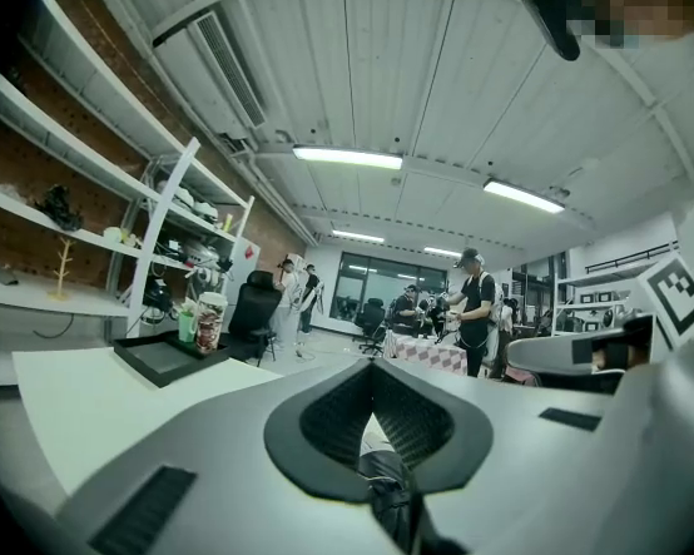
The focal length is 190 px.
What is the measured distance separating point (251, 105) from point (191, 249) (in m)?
1.570

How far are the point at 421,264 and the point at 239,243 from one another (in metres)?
4.559

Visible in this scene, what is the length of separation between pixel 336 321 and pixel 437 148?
4.676m

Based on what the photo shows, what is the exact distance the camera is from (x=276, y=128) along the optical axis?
1982 mm

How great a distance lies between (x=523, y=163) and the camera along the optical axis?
4.792ft

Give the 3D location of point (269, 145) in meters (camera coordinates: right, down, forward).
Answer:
(-1.127, -1.830, 2.262)

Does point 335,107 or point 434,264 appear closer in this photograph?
point 335,107

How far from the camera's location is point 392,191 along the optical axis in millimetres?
2887

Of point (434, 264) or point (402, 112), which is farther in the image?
point (434, 264)

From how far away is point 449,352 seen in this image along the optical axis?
1415mm

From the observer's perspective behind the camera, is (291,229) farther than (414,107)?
Yes

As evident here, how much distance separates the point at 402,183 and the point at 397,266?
2.875 m

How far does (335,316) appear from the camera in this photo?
5244 millimetres

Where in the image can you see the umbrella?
(392, 505)

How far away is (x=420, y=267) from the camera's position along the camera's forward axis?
510.6 cm

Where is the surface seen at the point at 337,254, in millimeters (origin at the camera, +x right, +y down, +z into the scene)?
(-283, -666, 5576)

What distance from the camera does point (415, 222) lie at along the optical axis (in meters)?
3.766

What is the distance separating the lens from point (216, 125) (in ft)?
5.236
